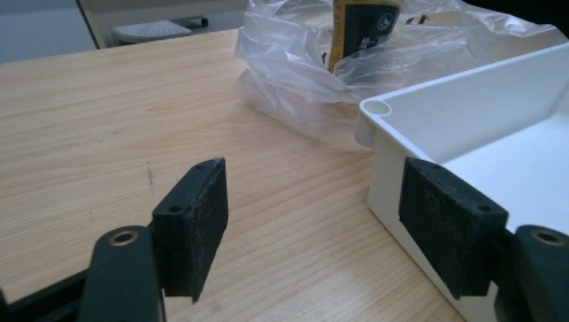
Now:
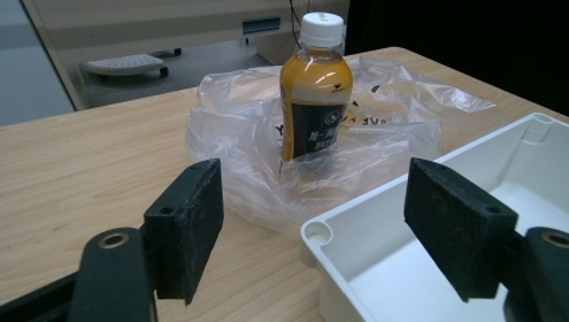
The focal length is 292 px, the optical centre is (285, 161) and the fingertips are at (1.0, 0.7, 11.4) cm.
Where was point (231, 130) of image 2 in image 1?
[283, 37]
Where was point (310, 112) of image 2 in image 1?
[364, 12]
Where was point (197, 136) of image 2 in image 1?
[251, 38]
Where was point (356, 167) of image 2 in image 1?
[412, 59]
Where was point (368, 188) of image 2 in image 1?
[424, 80]
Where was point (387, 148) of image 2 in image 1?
[444, 44]
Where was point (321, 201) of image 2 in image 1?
[377, 87]
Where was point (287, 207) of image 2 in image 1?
[345, 87]
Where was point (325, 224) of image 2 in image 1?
[383, 102]
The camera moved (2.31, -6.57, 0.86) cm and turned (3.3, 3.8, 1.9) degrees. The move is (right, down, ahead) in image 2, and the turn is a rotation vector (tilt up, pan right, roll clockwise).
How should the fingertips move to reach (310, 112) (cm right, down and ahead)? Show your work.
In image 1: (364, 12)
Lens distortion: small
Corrected for the turn = (364, 12) rotated by (-3.3, -3.8, -1.9) degrees = (337, 33)
Shift in y = 33 - 112 = -79 px
Pixels from centre = 33 - 161 = -128 px
Depth = (focal length * move down - pixels from centre * move ahead) / shift = (292 * (-6.57) - (-128) * 0.86) / (-79) = (-1918.44 - (-110.08)) / (-79) = -1808.36 / (-79) = 22.9 cm
Right of the camera = (x - centre x) * depth / focal length = (310 - 285) * 22.9 / 292 = 2.0 cm
Down from the camera = (y - centre y) * depth / focal length = (112 - 161) * 22.9 / 292 = -3.8 cm
Offset = (right, down, depth) - fingertips = (2.0, -3.8, 22.9) - (1.0, 0.7, 11.4) = (1.0, -4.5, 11.5) cm
Between the fingers? no
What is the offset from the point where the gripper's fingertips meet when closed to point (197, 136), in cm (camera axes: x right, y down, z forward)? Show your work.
In image 1: (251, 38)
Lens distortion: small
Corrected for the turn = (251, 38) rotated by (-3.3, -3.8, -1.9) degrees = (228, 58)
Shift in y = 58 - 136 = -78 px
Pixels from centre = 58 - 161 = -103 px
Depth = (focal length * move down - pixels from centre * move ahead) / shift = (292 * (-6.57) - (-103) * 0.86) / (-78) = (-1918.44 - (-88.58)) / (-78) = -1829.86 / (-78) = 23.5 cm
Right of the camera = (x - centre x) * depth / focal length = (197 - 285) * 23.5 / 292 = -7.1 cm
Down from the camera = (y - centre y) * depth / focal length = (136 - 161) * 23.5 / 292 = -2.0 cm
Offset = (right, down, depth) - fingertips = (-7.1, -2.0, 23.5) - (1.0, 0.7, 11.4) = (-8.1, -2.7, 12.1) cm
Between the fingers? no
